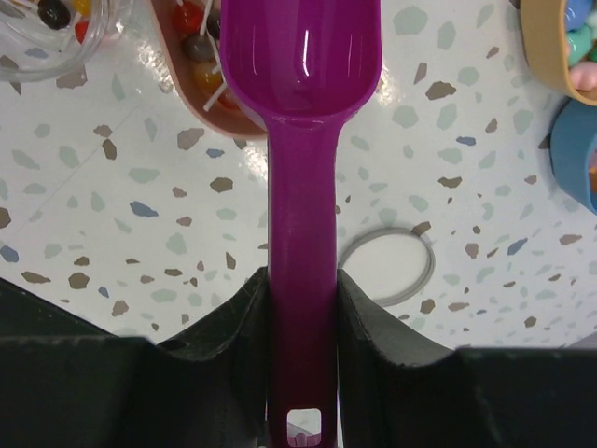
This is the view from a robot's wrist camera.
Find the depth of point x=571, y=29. Around 21.7 cm
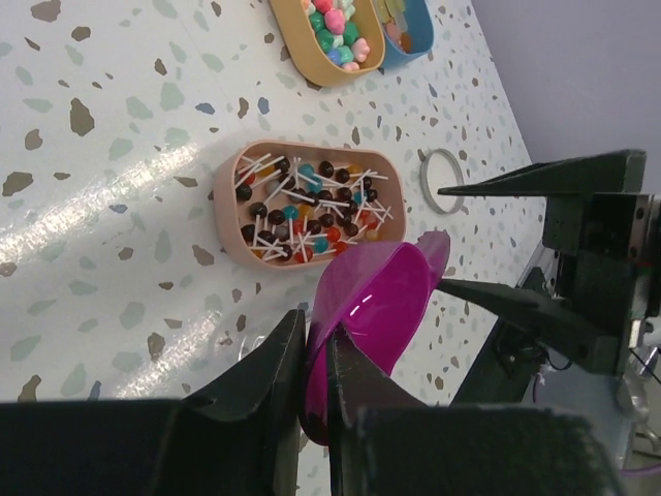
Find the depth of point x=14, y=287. Around 23.6 cm
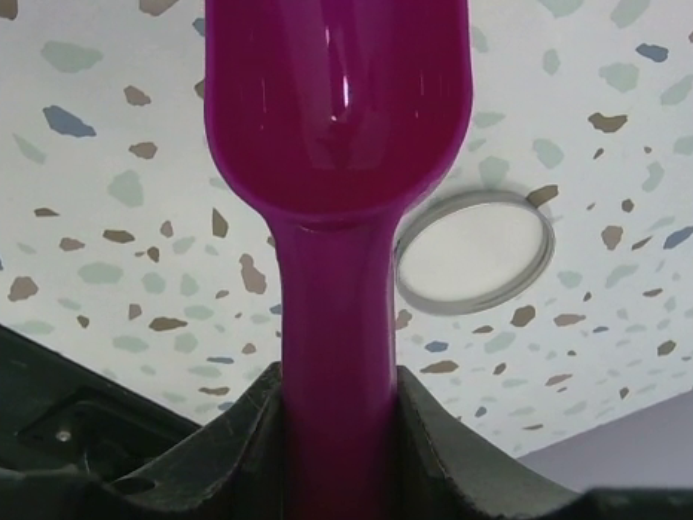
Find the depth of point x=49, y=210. Around 26.2 cm
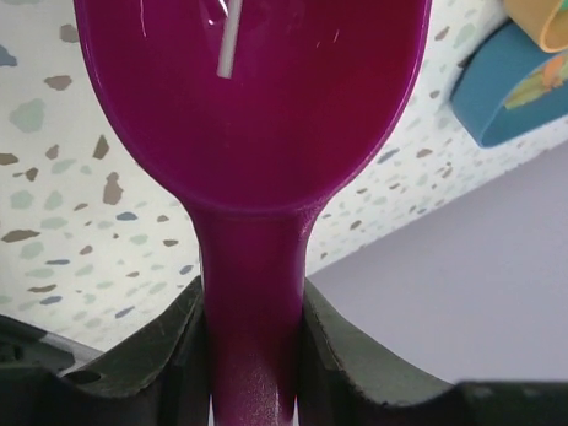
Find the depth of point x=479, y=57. Around 35.0 cm
